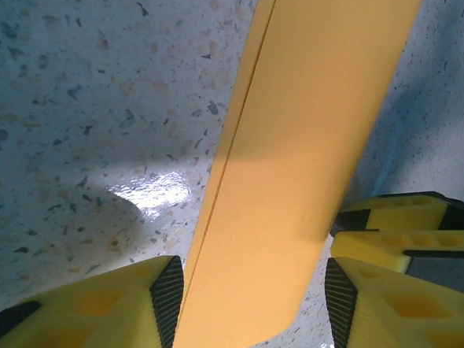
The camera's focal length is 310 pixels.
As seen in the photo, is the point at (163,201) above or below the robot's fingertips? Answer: above
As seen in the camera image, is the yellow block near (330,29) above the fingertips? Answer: yes
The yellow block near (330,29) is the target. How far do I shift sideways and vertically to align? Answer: 2.9 centimetres right / 6.4 centimetres up
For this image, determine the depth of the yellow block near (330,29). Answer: about 11.8 centimetres
